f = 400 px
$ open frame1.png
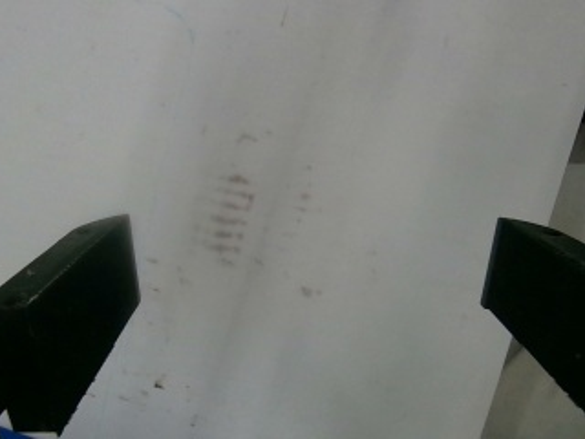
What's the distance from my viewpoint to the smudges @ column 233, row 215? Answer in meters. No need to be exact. 0.31 metres.
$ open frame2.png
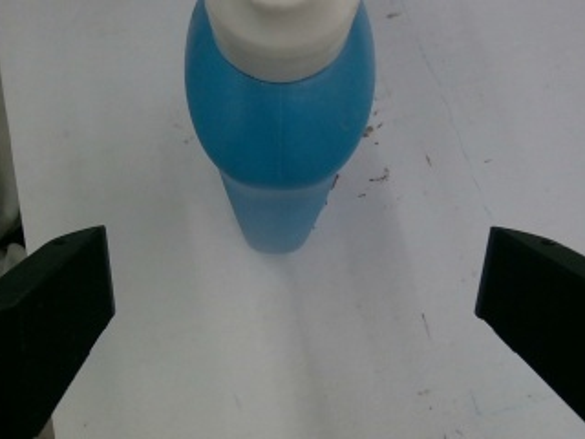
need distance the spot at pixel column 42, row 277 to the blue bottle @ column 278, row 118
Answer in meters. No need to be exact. 0.06 metres.
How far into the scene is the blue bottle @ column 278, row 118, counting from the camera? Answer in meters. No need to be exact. 0.10 metres.
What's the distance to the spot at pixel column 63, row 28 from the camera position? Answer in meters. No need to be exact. 0.28 metres.
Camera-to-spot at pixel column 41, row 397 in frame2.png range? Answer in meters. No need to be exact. 0.07 metres.
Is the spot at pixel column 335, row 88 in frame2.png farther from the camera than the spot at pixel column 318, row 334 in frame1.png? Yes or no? No.
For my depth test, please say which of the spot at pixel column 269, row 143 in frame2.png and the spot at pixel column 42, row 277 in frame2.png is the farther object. The spot at pixel column 269, row 143 in frame2.png.
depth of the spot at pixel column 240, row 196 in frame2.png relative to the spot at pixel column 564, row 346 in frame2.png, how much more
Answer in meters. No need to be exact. 0.05 metres.
